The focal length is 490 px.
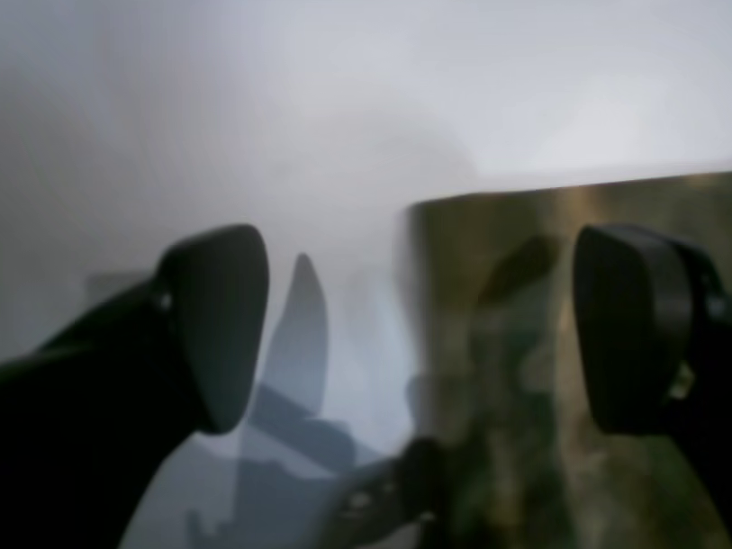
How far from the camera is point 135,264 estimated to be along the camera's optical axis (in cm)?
14.8

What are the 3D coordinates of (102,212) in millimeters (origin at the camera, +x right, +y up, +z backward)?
(-73, 17, -149)

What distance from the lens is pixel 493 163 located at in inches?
5.24

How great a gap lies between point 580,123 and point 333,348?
0.306 ft

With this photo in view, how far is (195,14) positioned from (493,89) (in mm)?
86

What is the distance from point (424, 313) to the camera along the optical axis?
0.137 meters

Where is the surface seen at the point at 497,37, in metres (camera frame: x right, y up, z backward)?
(0.036, 0.065, -0.133)

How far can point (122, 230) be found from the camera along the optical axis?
14.8 cm

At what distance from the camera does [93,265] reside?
5.89 inches

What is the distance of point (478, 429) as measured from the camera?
0.134 meters

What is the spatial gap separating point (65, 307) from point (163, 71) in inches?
2.85

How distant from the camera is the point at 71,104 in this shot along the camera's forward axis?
0.150 meters

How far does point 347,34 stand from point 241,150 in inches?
1.71

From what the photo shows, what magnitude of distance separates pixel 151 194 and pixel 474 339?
0.099m

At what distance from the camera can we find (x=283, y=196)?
0.142 meters

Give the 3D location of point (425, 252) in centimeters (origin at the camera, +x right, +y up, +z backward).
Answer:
(1.7, 0.6, -13.6)

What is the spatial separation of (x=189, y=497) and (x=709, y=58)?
0.192 m

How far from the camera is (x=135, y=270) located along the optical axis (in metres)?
0.148
